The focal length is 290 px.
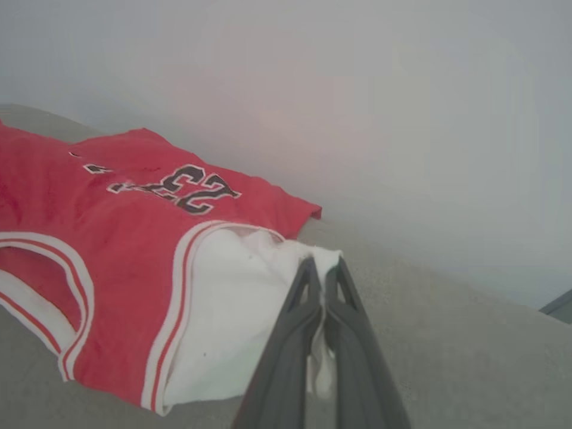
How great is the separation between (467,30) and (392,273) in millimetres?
242

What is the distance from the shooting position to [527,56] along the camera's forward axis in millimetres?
244

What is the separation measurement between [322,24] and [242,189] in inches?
8.29

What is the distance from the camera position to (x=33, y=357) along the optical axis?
0.757 feet

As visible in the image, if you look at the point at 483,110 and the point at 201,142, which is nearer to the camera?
the point at 483,110

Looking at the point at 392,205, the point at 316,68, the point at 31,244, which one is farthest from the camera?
the point at 392,205

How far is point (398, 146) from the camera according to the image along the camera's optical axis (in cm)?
35.6

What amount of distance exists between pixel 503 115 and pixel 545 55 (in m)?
0.063

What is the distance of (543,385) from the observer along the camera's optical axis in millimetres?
225

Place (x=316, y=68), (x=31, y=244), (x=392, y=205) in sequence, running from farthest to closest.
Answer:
(x=392, y=205)
(x=316, y=68)
(x=31, y=244)

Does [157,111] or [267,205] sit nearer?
[267,205]

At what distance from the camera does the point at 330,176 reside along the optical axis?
16.99 inches

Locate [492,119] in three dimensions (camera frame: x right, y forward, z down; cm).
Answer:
(21.9, 29.1, -10.1)

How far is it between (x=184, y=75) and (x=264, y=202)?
0.696ft

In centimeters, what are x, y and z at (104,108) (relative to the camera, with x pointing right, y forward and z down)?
(-30.8, 52.7, -18.1)

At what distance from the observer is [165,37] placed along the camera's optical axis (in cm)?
38.7

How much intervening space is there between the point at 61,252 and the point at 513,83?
419 mm

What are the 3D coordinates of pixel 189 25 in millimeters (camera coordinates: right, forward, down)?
(-116, 363, -228)

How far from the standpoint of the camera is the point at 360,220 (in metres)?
0.463

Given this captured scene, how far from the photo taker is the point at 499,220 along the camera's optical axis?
367 mm

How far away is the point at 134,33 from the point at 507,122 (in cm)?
47.1

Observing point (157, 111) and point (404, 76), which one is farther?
point (157, 111)

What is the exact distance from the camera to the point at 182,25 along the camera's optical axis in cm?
36.7
